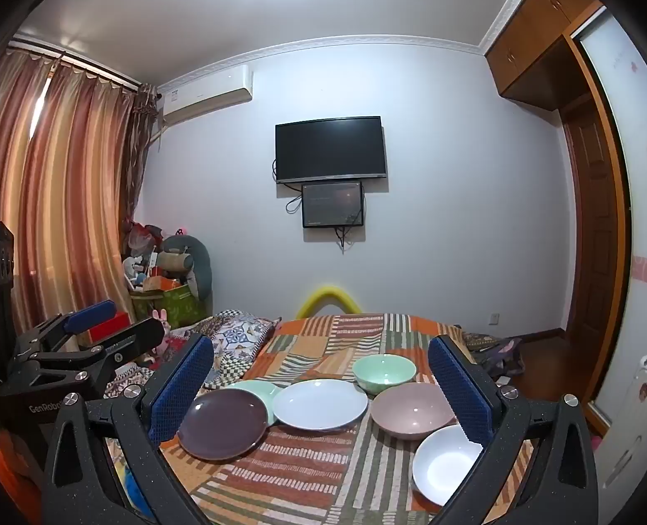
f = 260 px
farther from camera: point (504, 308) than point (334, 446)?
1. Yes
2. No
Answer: 1.
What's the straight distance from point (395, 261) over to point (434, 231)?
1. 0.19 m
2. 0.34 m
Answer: 2.
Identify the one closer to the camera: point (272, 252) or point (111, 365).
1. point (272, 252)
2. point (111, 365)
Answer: 2.
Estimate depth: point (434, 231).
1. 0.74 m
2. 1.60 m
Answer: 2.
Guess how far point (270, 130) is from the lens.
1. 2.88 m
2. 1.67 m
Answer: 2.
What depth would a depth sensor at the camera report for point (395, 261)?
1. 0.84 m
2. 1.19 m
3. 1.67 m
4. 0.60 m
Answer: 3.
